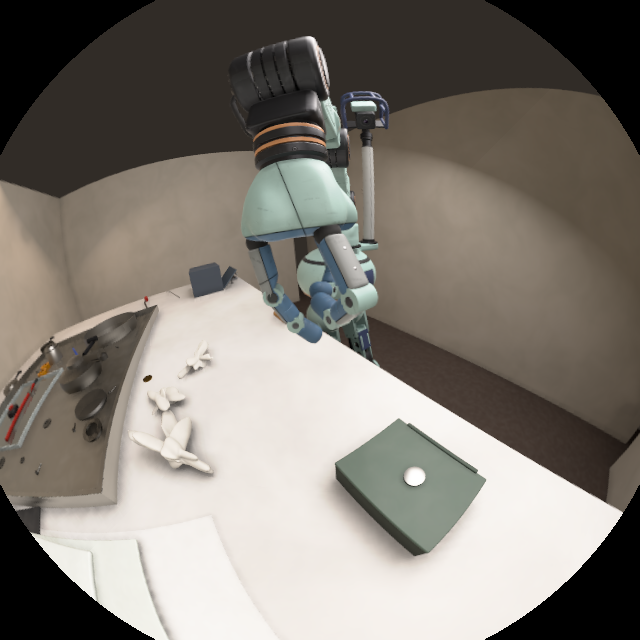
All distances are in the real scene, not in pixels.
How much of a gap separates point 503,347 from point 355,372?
155.9 centimetres

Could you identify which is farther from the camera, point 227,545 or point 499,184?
point 499,184

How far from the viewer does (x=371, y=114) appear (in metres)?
0.604

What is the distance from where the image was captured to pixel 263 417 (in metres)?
0.406

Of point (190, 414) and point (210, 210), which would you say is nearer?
point (190, 414)

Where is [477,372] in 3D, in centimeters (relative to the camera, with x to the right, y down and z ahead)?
(131.3, 43.8, 143.9)

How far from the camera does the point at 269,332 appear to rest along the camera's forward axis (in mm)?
762

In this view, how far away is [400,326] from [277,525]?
224.0cm

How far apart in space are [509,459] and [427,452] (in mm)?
195

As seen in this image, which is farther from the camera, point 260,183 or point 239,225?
point 239,225

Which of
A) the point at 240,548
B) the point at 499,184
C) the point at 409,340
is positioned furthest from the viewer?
the point at 409,340

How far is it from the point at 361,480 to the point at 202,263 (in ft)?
9.205

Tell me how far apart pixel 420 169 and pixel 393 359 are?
1.697 metres

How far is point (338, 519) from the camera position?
211 mm

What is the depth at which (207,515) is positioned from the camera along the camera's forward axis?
20.1 centimetres

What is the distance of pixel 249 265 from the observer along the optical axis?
2746 millimetres

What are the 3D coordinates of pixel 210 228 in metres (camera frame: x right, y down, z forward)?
(-1.363, -1.139, 2.296)

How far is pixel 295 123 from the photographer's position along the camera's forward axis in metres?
0.108

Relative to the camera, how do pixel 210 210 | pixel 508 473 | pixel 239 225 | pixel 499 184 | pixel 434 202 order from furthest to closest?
pixel 239 225
pixel 210 210
pixel 434 202
pixel 499 184
pixel 508 473

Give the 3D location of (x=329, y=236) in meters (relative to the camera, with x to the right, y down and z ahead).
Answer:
(0.006, -0.054, 0.132)

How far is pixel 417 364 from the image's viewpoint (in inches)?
65.63

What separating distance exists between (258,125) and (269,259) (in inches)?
4.41

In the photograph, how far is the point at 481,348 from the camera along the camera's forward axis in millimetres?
1459
